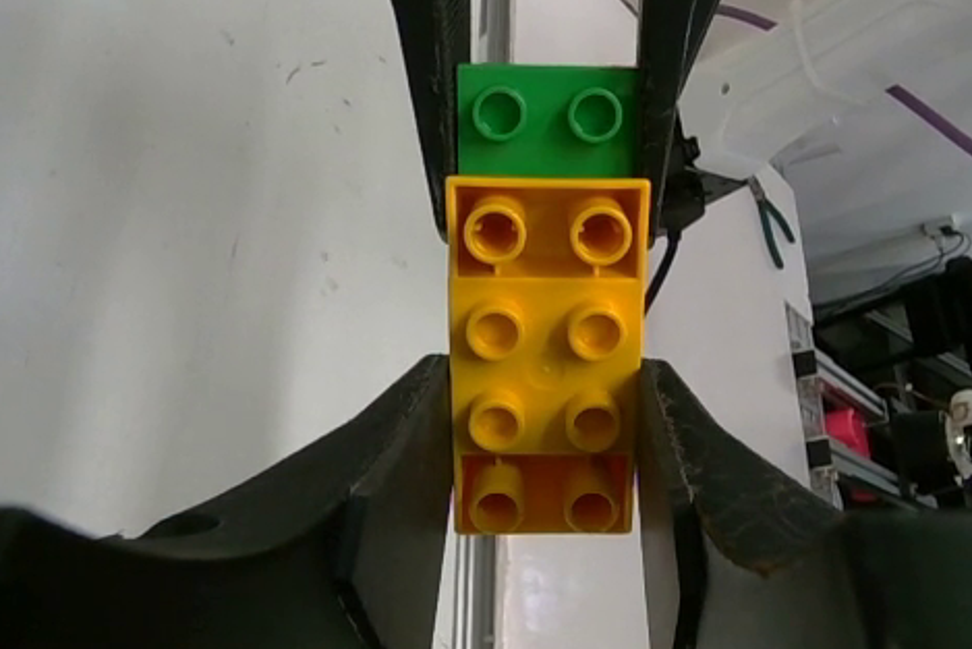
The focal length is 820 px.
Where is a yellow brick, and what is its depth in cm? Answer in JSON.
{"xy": [546, 251], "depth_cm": 13.1}
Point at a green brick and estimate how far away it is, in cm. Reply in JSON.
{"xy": [529, 121], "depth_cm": 13.9}
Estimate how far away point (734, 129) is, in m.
0.472
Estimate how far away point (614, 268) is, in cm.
13.3
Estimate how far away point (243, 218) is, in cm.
38.9
